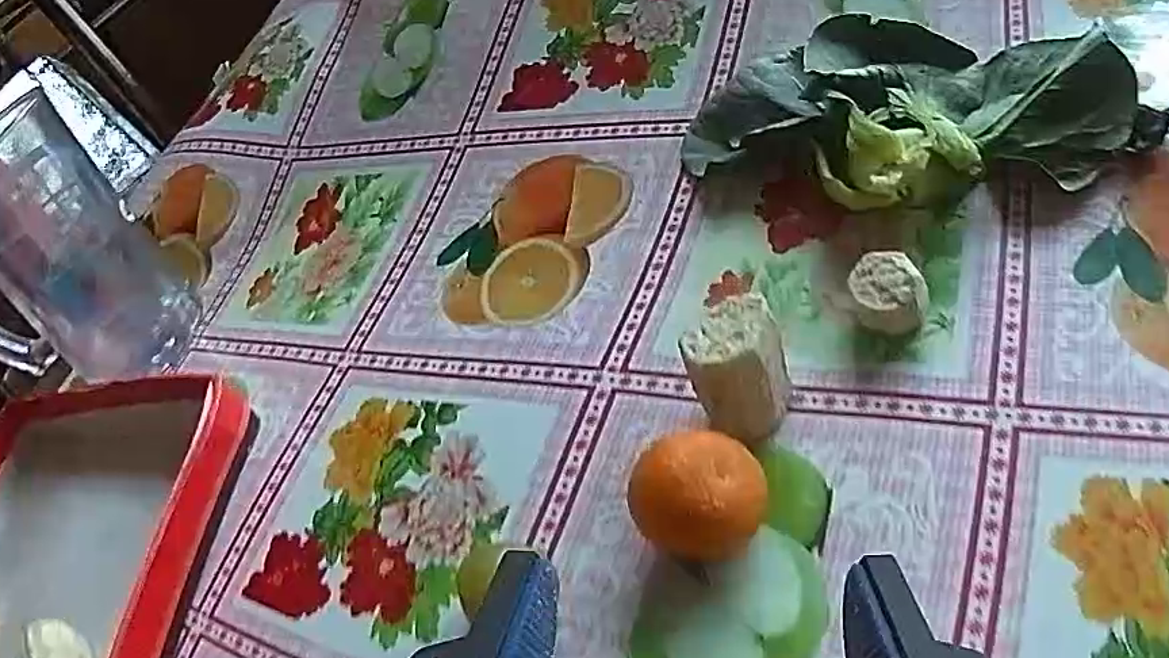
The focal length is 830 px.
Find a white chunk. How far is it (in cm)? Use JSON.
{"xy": [884, 286], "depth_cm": 23.7}
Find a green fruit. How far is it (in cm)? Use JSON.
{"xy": [801, 500], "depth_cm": 22.2}
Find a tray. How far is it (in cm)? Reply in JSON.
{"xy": [87, 500], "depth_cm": 30.8}
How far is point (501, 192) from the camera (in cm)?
34.8
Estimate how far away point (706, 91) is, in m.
0.339
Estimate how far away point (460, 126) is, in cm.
38.0
